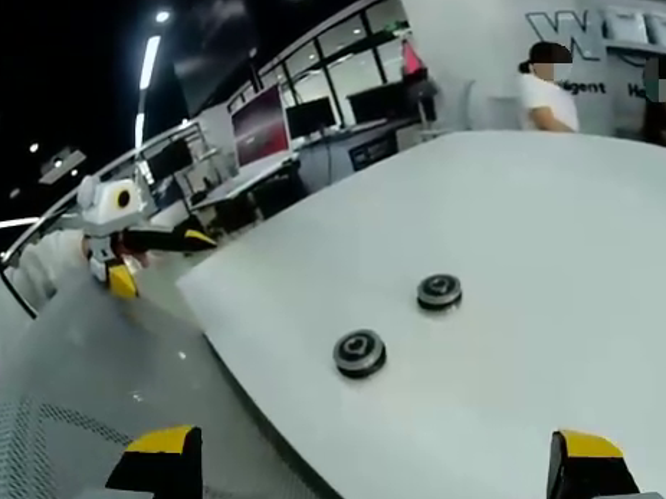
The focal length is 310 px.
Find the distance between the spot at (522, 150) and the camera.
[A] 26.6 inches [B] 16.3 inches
A
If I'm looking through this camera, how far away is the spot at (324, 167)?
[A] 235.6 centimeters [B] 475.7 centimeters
A
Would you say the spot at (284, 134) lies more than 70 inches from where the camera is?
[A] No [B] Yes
A
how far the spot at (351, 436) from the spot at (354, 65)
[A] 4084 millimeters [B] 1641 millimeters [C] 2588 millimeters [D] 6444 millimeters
A
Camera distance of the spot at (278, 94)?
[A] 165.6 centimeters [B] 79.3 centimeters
B
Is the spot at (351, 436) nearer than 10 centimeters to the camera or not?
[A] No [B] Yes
A
